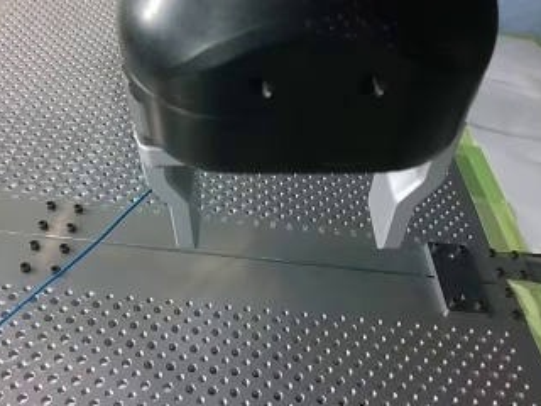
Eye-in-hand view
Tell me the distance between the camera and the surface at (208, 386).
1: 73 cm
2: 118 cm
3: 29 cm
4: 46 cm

4: 46 cm

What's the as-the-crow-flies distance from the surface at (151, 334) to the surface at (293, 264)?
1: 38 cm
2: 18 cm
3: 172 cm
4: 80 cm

2: 18 cm

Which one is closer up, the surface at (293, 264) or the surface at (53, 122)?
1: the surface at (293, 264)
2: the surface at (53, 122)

1: the surface at (293, 264)

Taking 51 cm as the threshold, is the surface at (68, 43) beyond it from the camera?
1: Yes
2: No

1: Yes

